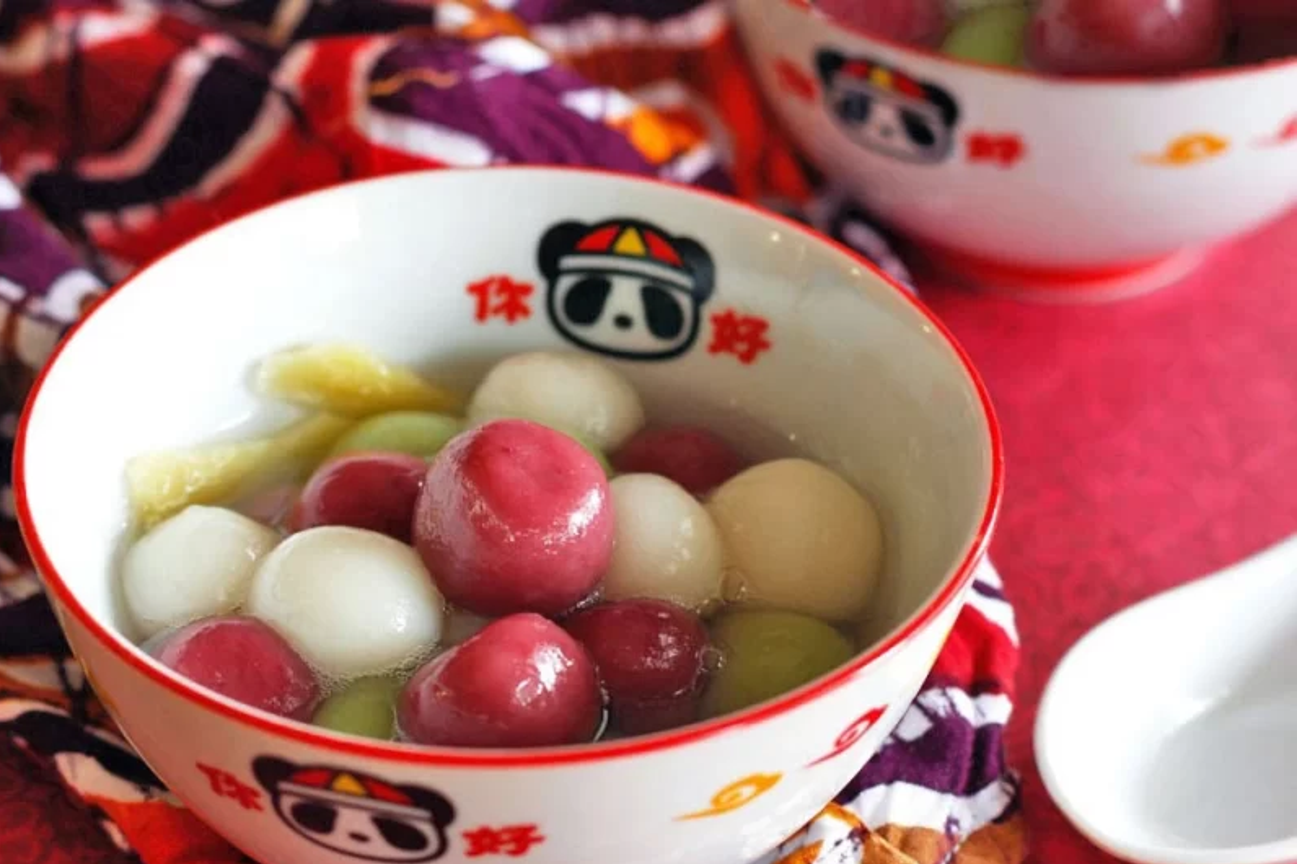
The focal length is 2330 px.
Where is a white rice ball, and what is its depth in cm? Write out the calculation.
Pixel: (349, 602)
Edge pixels: (255, 573), (444, 628)
Apparent span = √((444 - 255)² + (628 - 573)²) = 197 px
Real span ≈ 2.2 cm
Distance from the camera = focal length · real span / apparent span = 2330 · 2.2 / 197 = 26.0 cm
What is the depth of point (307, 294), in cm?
29.9
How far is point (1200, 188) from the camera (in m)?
0.33
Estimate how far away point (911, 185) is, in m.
0.34
